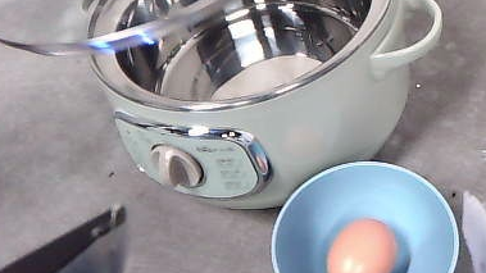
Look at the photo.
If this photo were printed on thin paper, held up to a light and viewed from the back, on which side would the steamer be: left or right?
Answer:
left
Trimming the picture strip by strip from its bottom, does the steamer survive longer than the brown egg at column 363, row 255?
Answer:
yes
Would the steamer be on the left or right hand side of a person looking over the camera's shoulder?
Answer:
right
